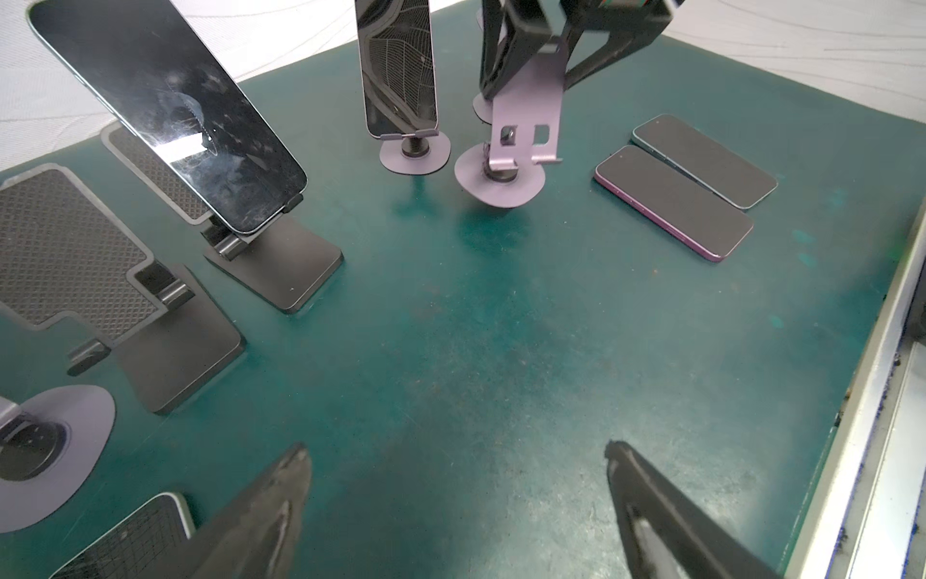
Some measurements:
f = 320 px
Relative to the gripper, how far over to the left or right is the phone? left: 5.1 cm
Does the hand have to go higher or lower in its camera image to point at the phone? up
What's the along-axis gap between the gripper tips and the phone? 30.1 cm
